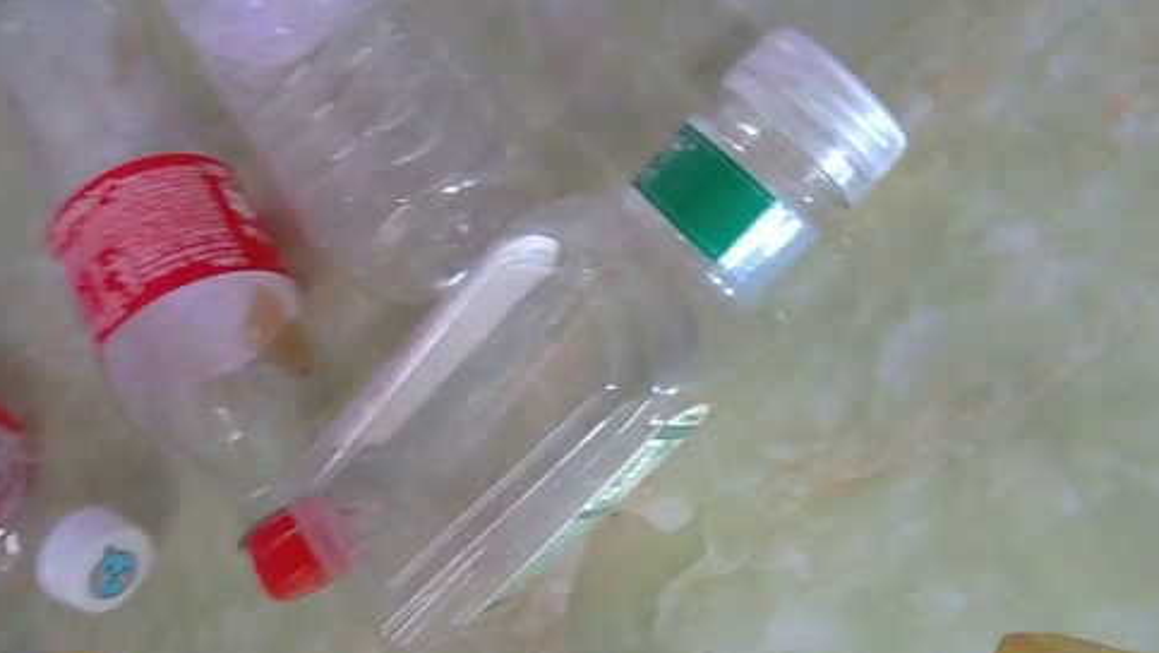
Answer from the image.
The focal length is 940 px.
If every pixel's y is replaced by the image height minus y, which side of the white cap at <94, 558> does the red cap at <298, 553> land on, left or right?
Right.
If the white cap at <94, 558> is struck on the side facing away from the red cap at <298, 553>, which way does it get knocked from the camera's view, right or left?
Right.
